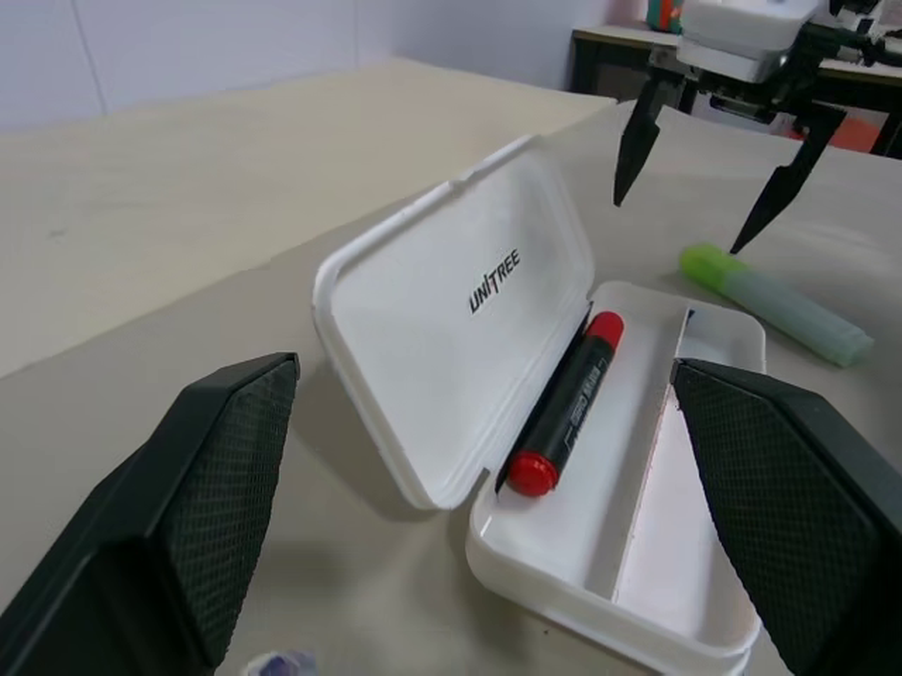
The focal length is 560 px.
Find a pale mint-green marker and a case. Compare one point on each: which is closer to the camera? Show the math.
Pale mint-green marker: pixel (835, 338), depth ≈ 25.9 cm
Case: pixel (448, 310), depth ≈ 18.8 cm
Compare the depths: 18.8 < 25.9
Closer to the camera: case
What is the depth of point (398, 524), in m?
0.17
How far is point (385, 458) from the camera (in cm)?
15.9
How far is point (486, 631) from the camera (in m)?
0.15
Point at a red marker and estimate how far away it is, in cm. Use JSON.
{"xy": [537, 465], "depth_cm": 17.7}
